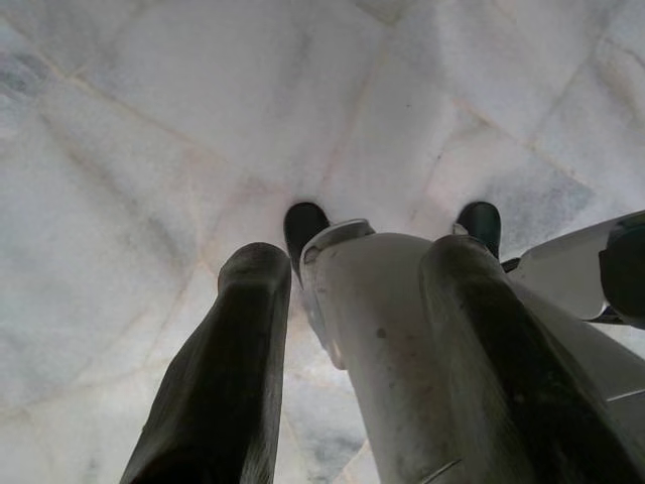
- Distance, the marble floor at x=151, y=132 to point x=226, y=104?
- Around 111 mm
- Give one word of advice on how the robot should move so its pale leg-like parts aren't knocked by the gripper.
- Slowly
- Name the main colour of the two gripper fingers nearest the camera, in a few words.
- Black or very dark
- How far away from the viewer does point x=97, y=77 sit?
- Around 556 mm
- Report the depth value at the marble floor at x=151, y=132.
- Around 571 mm
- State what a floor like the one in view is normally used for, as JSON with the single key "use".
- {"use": "walking and standing on"}
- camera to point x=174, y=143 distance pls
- Around 575 mm
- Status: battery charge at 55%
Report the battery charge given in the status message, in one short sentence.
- The battery charge is at 55%.
